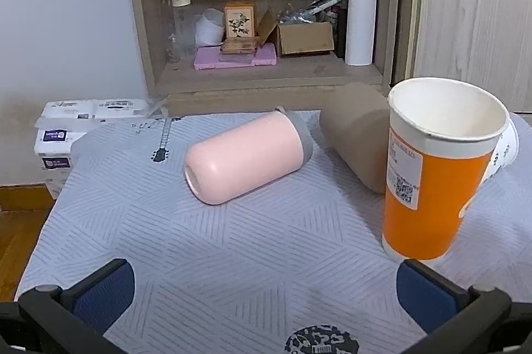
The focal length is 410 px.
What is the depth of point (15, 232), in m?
1.317
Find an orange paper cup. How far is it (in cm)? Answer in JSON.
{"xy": [465, 126], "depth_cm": 27.9}
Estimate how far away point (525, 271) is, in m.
0.295
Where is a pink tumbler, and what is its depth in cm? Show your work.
Pixel: (266, 148)
Opposite edges: (187, 182), (307, 131)
Span in the image = sqrt((307 - 187)**2 + (182 - 131)**2) = 130 px
True span ~ 12.2 cm
Distance = focal length * true span / span in the image = 410 * 12.2 / 130 = 38.5 cm
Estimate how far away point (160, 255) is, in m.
0.332
